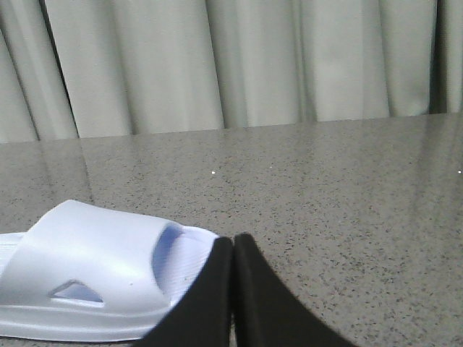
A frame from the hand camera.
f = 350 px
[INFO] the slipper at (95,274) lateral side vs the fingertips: left
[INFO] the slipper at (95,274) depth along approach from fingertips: 7.4cm
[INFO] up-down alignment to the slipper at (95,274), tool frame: 6.0cm down
